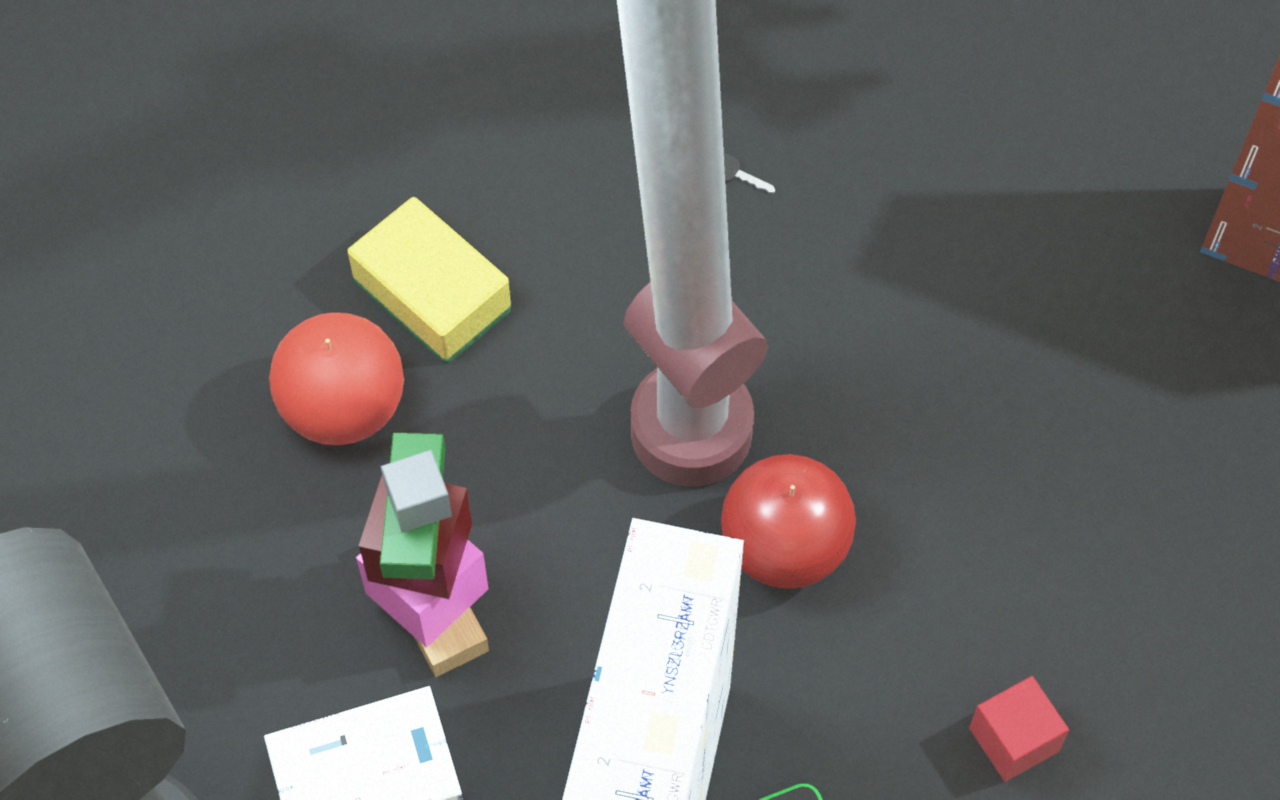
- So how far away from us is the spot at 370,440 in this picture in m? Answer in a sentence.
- I'd say 1.47 metres.
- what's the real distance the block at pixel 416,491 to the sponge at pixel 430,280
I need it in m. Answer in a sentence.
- It's about 0.25 metres.
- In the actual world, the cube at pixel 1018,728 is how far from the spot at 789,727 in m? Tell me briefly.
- Just about 0.14 metres.
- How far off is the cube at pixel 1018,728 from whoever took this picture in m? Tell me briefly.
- Looks like 1.33 metres.
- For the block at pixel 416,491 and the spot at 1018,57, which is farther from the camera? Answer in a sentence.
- It's the spot at 1018,57.
